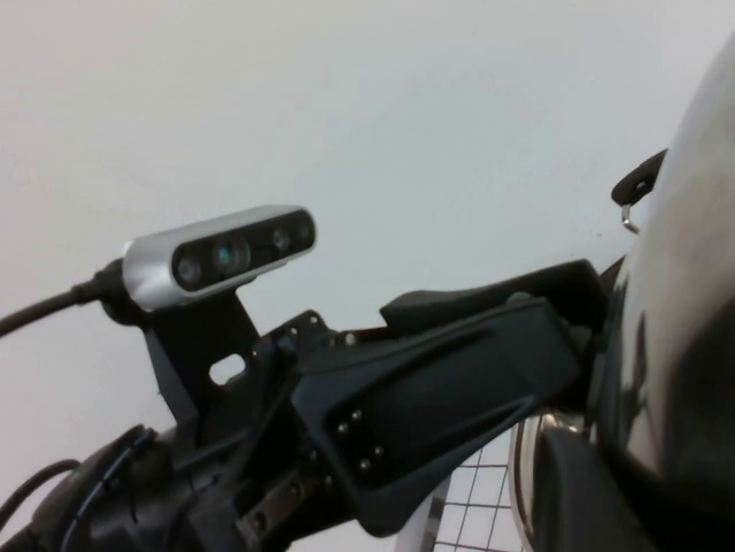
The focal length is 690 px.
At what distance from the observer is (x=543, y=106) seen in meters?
0.505

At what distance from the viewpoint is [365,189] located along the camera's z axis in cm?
65.1

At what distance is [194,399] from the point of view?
0.743 feet

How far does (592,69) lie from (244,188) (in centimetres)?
35.1

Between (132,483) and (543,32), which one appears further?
(543,32)

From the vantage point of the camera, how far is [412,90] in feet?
1.724

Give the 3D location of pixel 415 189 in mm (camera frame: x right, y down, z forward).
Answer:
(45, -92, 631)

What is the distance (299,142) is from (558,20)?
254 mm

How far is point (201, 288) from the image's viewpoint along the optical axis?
235 mm

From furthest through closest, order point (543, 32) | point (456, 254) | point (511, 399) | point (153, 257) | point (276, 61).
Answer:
point (456, 254), point (276, 61), point (543, 32), point (153, 257), point (511, 399)

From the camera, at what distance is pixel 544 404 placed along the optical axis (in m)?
0.182

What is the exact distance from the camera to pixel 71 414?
730 millimetres

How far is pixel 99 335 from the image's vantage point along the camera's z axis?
2.277ft

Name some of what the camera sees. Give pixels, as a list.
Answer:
- lid (689,289)

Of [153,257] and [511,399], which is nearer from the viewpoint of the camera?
[511,399]

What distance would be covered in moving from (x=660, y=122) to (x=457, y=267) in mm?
280

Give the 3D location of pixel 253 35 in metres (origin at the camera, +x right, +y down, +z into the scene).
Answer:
(-0.084, -0.192, 0.527)

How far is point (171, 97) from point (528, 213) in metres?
0.324
